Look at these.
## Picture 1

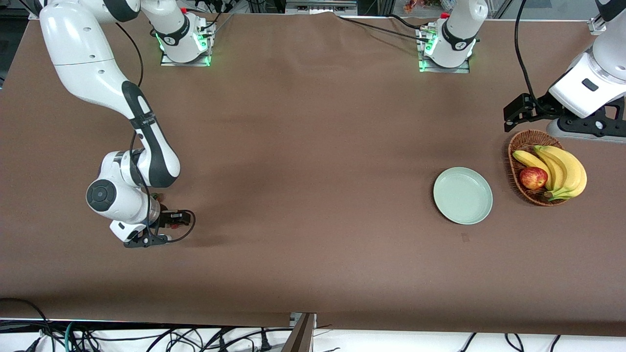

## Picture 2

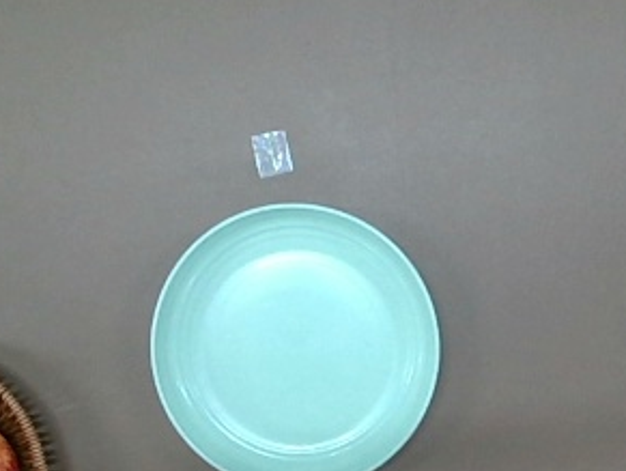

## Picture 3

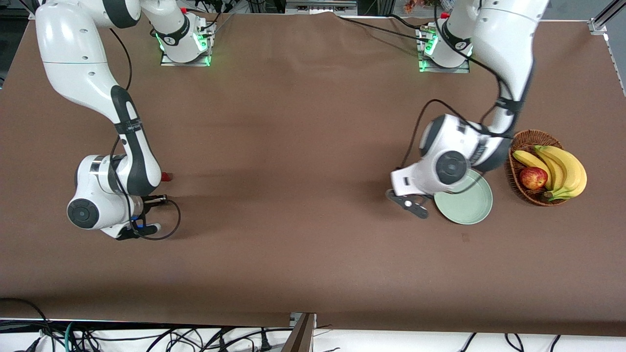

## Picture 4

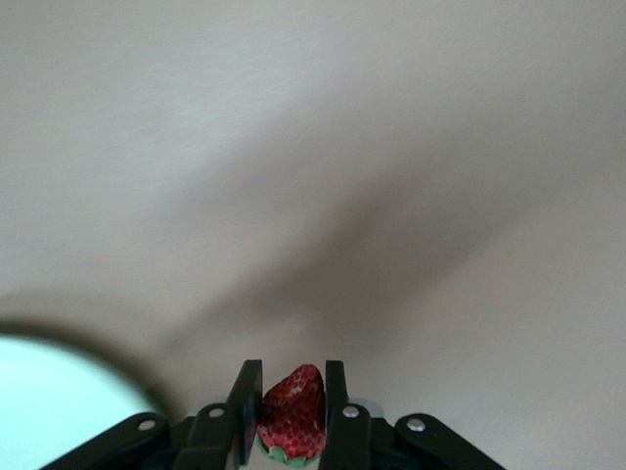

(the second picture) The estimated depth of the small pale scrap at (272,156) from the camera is five hundred ninety-two millimetres.
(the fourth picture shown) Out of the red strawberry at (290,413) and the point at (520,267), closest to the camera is the red strawberry at (290,413).
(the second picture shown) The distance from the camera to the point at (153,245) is five hundred ninety-eight millimetres.
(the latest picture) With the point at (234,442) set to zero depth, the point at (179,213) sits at one hundred two millimetres.
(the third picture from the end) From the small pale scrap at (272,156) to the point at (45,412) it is two hundred forty-six millimetres.
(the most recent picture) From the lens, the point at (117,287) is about two hundred twenty millimetres away.
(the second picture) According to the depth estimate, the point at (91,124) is six hundred three millimetres from the camera.
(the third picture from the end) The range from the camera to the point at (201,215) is five hundred ninety-five millimetres.
